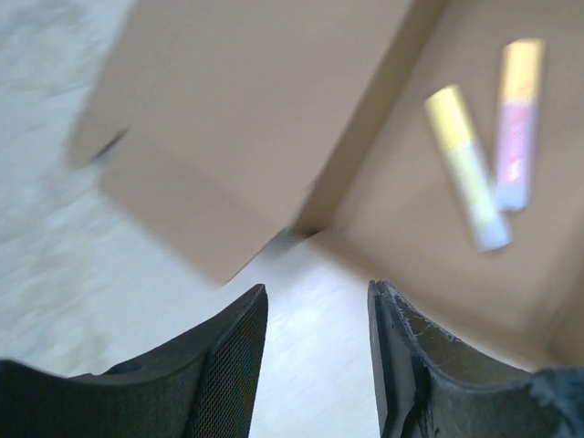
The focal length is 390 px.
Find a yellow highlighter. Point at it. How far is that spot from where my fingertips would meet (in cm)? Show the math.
Where the fingertips would meet: at (323, 287), depth: about 14.8 cm
Yellow highlighter: at (450, 122), depth: about 27.5 cm
Forward = object depth - fingertip depth = 27.5 - 14.8 = 12.7 cm
Right of the fingertips: about 8.2 cm
Down from the fingertips: about -9.4 cm
Total distance = sqrt(forward^2 + right^2 + down^2) = sqrt(12.7^2 + 8.2^2 + (-9.4)^2) = 17.8 cm
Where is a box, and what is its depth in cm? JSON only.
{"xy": [277, 139], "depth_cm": 26.3}
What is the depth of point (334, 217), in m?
0.30
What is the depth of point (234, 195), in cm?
26.8
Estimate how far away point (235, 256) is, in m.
0.25
